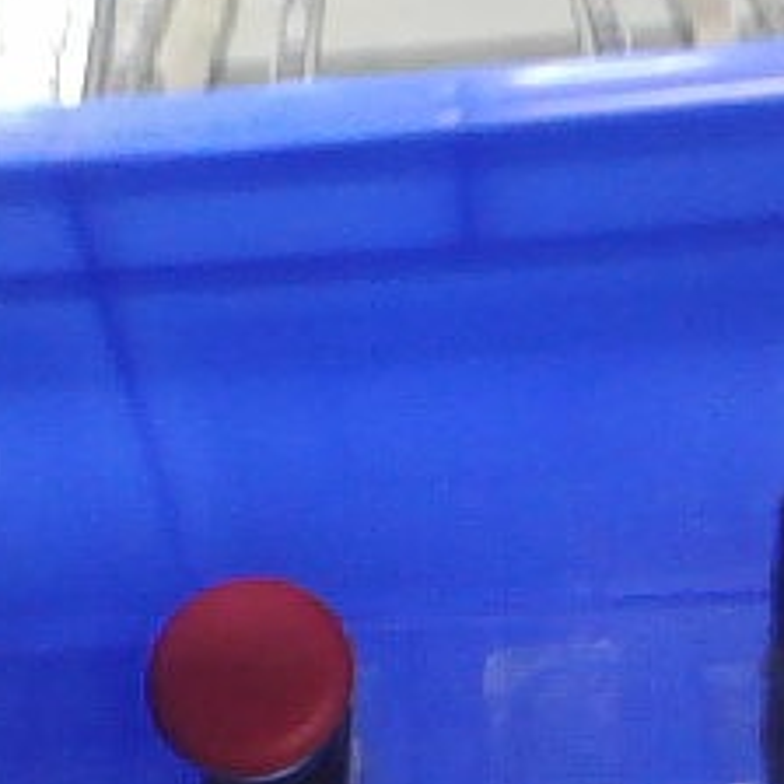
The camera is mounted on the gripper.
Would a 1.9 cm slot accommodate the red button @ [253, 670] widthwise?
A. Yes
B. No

B

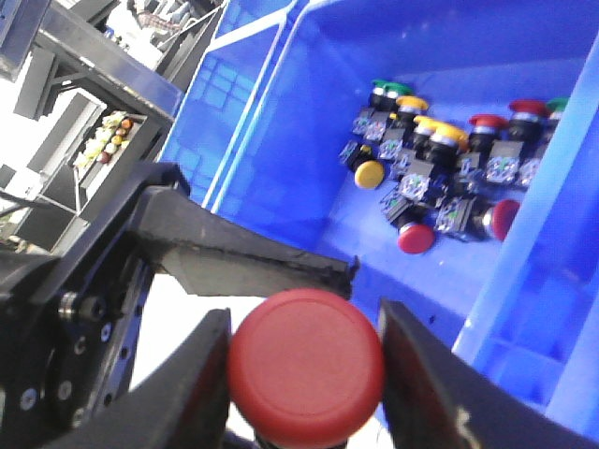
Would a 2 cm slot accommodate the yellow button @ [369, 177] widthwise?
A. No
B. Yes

A

